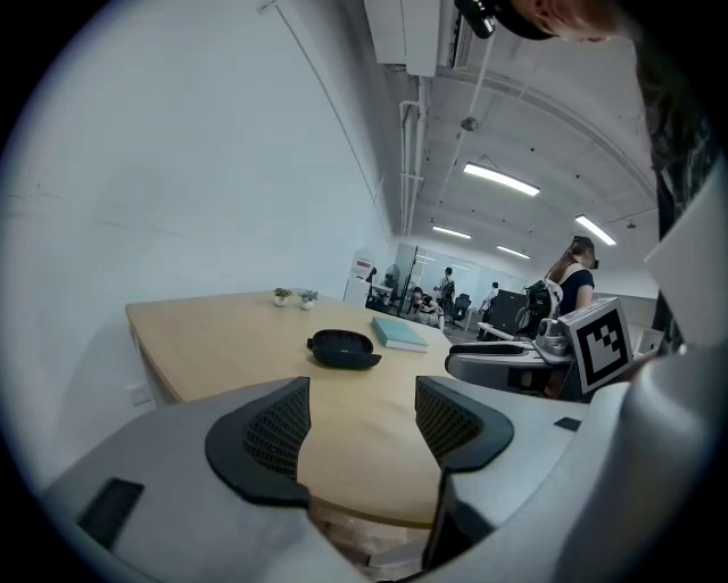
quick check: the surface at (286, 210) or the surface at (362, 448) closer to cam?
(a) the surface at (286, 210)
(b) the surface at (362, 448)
b
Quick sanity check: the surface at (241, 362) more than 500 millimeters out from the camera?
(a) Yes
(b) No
b
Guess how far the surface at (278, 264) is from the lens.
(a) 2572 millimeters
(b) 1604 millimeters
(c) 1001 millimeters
c
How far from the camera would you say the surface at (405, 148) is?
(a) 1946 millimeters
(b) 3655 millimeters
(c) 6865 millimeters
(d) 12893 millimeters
a
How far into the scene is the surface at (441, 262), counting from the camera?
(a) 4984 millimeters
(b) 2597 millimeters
a
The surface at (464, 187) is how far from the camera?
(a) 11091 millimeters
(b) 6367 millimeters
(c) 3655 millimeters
c
